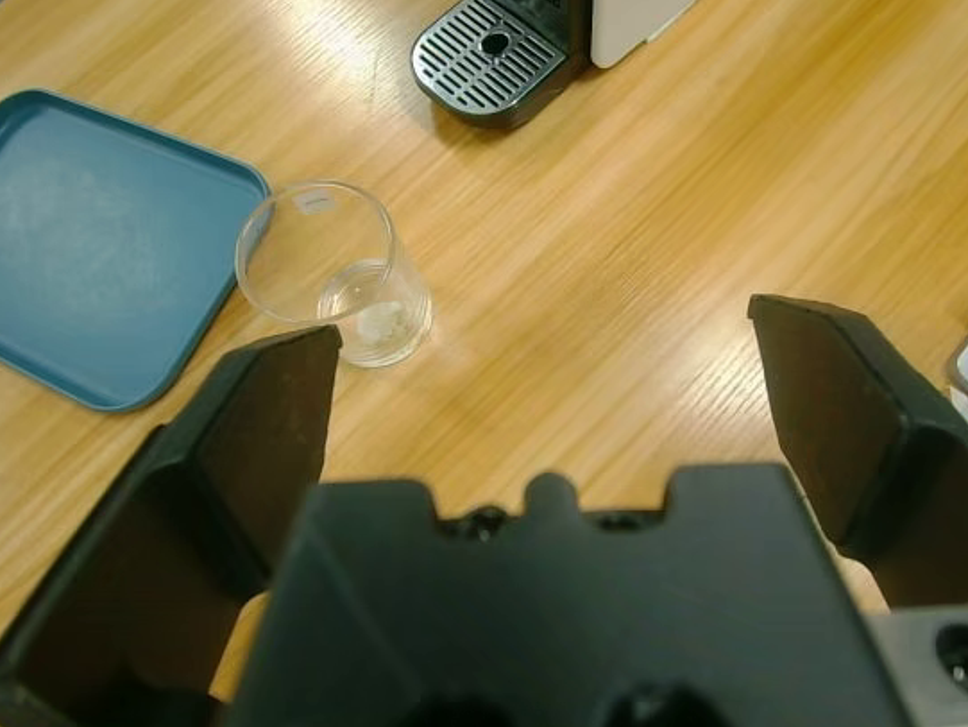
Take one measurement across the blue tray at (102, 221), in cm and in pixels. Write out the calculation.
Real span ≈ 17.7 cm
Edges: (36, 379), (131, 124)
Apparent span = √((131 − 36)² + (379 − 124)²) = 272 px
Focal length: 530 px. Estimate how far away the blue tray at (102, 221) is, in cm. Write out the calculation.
Depth = focal length × real span ÷ apparent span = 530 × 17.7 ÷ 272 = 34.5 cm
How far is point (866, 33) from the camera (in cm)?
35.7
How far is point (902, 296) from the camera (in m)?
0.307
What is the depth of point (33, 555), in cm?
28.5
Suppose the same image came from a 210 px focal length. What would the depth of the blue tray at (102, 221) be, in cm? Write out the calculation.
Depth = focal length × real span ÷ apparent span = 210 × 17.7 ÷ 272 = 13.7 cm
